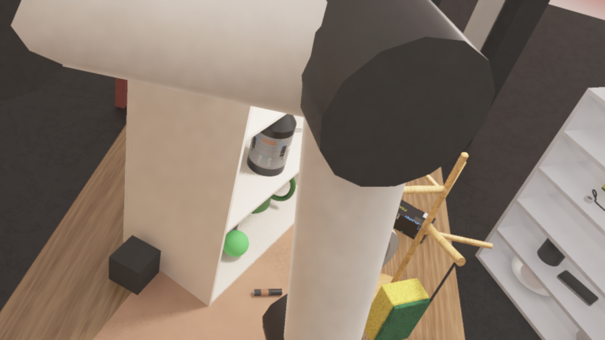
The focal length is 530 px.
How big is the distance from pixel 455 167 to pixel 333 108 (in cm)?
44.1

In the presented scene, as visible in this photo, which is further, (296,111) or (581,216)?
(581,216)

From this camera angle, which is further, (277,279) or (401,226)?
(401,226)

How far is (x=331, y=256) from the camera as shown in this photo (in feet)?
1.31

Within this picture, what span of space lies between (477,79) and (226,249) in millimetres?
618

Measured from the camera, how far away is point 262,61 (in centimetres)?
30.2

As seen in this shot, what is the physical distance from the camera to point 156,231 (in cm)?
77.0

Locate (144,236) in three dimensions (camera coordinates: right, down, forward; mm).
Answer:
(-235, 99, 794)

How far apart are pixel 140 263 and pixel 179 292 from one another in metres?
0.08

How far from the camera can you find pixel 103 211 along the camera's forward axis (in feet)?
2.88

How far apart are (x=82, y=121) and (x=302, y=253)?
6.632ft

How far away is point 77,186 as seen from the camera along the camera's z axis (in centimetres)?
193.6

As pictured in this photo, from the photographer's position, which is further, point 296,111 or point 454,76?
point 296,111

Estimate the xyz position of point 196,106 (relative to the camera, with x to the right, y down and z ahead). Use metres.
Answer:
(-0.120, -0.072, 0.604)

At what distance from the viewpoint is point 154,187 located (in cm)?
72.2

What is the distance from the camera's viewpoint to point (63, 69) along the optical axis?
245.1 cm

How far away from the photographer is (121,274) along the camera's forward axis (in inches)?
29.96
